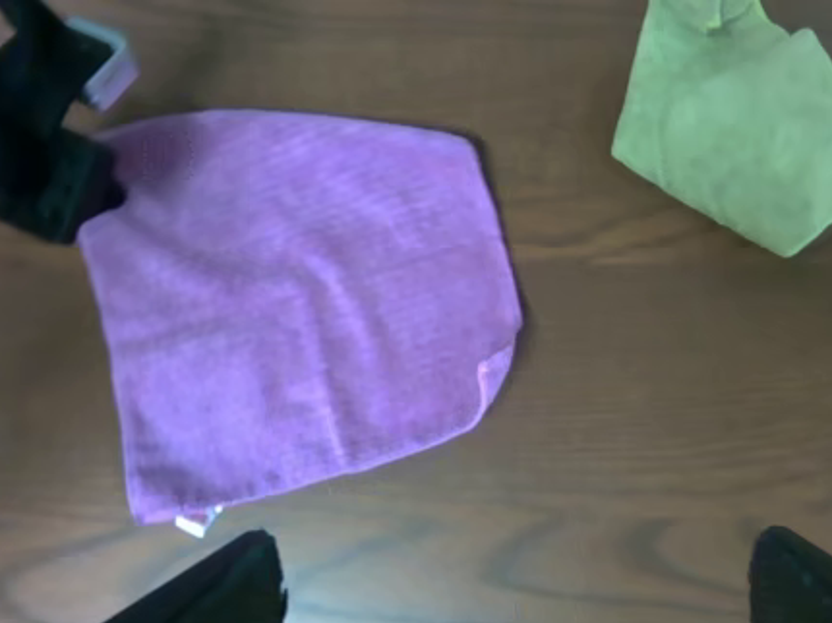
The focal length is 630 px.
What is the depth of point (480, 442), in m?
0.43
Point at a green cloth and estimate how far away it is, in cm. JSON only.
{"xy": [738, 134], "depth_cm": 44.7}
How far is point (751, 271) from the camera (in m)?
0.46
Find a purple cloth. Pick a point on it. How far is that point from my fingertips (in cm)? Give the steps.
Where the fingertips would meet: pixel (505, 575), depth ≈ 9.5 cm
Purple cloth: pixel (300, 269), depth ≈ 45.4 cm
Forward = object depth - fingertip depth = 45.4 - 9.5 = 35.9 cm
Right of the fingertips ≈ -14.9 cm
Down from the fingertips ≈ -8.9 cm
Distance = sqrt(forward^2 + right^2 + down^2) = sqrt(35.9^2 + (-14.9)^2 + (-8.9)^2) = 39.9 cm
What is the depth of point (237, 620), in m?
0.08
